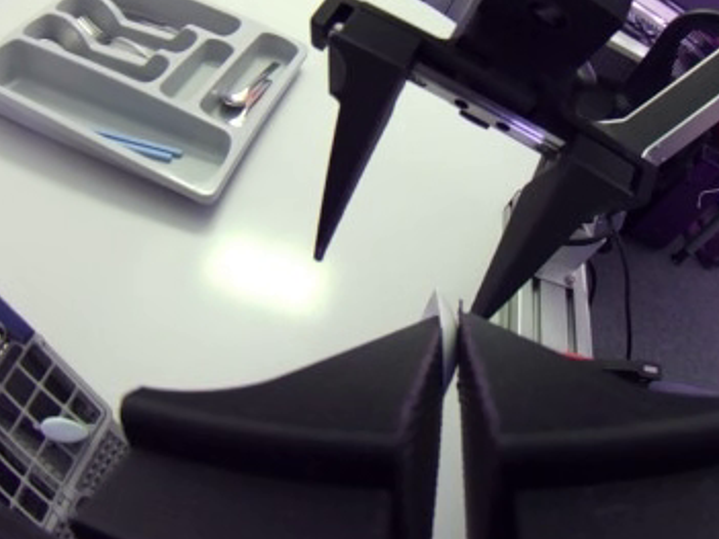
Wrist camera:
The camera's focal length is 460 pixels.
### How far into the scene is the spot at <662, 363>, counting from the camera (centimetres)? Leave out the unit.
138.2

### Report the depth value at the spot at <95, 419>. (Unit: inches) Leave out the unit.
8.2

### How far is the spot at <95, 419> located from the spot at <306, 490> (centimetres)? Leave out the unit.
22.2

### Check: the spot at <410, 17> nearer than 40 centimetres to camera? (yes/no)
No.

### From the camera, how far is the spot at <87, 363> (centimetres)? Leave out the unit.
32.0

